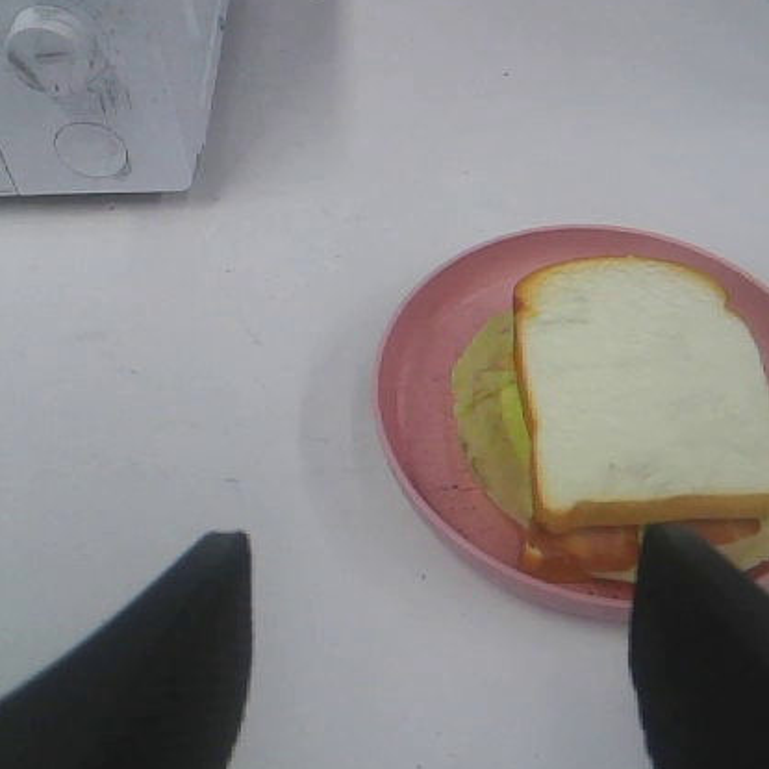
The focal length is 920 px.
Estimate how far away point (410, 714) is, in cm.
34.6
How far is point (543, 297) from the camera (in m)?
0.410
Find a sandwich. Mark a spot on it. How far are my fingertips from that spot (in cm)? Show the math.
Where the fingertips would meet: pixel (443, 595), depth ≈ 12.0 cm
Sandwich: pixel (647, 393), depth ≈ 37.7 cm
Forward = object depth - fingertip depth = 37.7 - 12.0 = 25.7 cm
Right of the fingertips ≈ 8.4 cm
Down from the fingertips ≈ -1.5 cm
Total distance = √(forward² + right² + down²) = √(25.7² + 8.4² + (-1.5)²) = 27.1 cm
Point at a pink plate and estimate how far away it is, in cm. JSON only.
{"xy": [427, 343], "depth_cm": 44.5}
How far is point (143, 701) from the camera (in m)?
0.079
